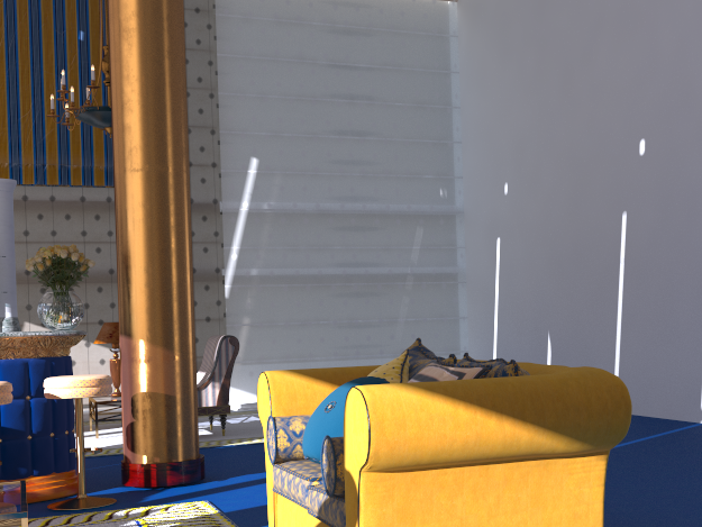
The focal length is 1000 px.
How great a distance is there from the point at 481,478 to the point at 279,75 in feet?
35.4

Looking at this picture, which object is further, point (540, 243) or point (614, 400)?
point (540, 243)

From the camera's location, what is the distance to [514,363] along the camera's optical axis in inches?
143

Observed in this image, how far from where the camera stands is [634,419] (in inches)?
382

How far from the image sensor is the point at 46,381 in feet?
20.0

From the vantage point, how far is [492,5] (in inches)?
526

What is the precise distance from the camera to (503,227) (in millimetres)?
13064

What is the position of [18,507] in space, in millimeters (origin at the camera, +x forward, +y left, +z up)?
(3858, 1252, -925)

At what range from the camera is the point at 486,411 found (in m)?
3.25

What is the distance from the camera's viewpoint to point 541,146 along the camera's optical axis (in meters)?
12.1

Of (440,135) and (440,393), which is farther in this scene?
(440,135)

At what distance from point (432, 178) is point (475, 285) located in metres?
1.65

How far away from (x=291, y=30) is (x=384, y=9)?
1.40m

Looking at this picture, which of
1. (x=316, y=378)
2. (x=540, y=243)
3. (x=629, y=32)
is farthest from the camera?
(x=540, y=243)

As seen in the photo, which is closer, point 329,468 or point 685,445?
point 329,468

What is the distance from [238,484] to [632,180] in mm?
5617

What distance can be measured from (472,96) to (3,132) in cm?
605

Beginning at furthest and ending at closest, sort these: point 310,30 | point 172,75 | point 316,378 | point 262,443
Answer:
point 310,30 → point 262,443 → point 172,75 → point 316,378

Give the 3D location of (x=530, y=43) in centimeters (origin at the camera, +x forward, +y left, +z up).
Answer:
(1235, -222, 272)

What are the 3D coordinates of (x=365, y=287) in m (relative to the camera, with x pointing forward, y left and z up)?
(13.73, -0.20, -0.33)

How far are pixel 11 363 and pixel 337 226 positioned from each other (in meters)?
7.66

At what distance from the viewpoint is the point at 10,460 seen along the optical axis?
6.27m

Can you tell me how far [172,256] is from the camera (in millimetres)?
6804
